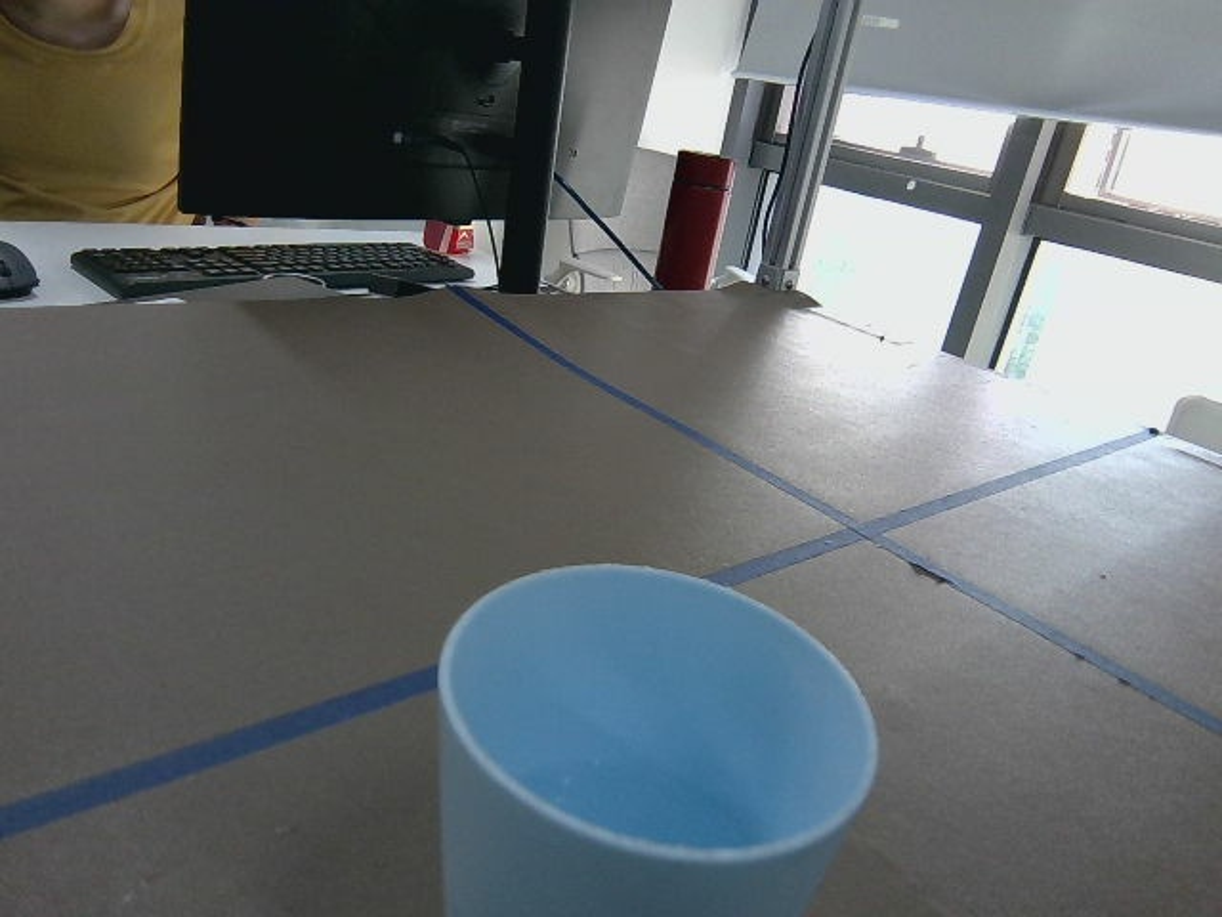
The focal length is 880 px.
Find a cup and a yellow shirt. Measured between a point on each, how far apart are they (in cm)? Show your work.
Cup: at (659, 749), depth ≈ 19.8 cm
Yellow shirt: at (90, 115), depth ≈ 107.1 cm
Difference across the image ≈ 80.6 cm
Depth difference = 107.1 − 19.8 = 87.3 cm
Total distance = √(difference across the image² + depth difference²) = √(80.6² + 87.3²) = 118.8 cm
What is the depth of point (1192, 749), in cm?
31.0
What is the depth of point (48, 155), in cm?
108.3
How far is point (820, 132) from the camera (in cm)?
85.1
